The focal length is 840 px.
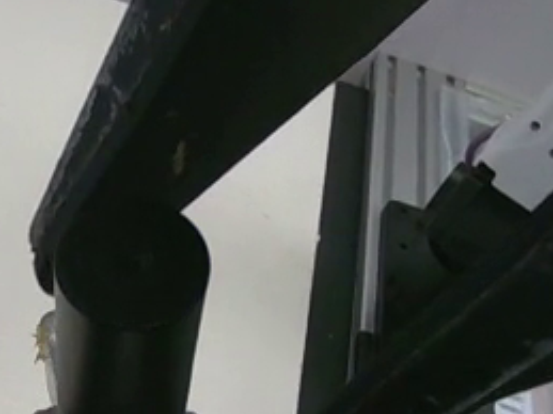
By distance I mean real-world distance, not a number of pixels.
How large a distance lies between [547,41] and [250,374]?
0.470 meters

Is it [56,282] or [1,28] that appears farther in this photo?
[1,28]

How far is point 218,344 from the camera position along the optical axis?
545 mm

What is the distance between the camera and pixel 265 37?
3.38 inches

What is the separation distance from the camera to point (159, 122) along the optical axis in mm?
81

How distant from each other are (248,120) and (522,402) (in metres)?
0.553

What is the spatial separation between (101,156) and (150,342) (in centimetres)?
1.9

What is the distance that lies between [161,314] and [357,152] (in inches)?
26.46

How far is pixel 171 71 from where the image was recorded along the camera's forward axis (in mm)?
78

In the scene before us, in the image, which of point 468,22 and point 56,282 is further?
point 468,22

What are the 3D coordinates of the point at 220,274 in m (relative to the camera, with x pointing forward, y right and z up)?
(0.588, -0.039, -0.047)

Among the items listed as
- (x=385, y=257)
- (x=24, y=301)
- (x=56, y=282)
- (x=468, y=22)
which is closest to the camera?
(x=56, y=282)

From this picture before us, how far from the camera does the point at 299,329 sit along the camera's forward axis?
0.579 meters

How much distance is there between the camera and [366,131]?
2.504 feet

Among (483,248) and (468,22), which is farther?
(468,22)

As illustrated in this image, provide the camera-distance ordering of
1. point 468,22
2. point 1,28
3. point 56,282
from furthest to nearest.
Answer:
point 468,22 > point 1,28 > point 56,282

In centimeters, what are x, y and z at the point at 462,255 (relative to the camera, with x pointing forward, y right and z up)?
(53.5, 11.0, -3.1)

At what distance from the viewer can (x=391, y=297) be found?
0.602 m

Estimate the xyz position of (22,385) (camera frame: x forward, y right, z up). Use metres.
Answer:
(0.471, -0.149, -0.104)

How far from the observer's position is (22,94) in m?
0.643

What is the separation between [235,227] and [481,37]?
0.345 metres

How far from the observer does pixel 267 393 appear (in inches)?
20.96
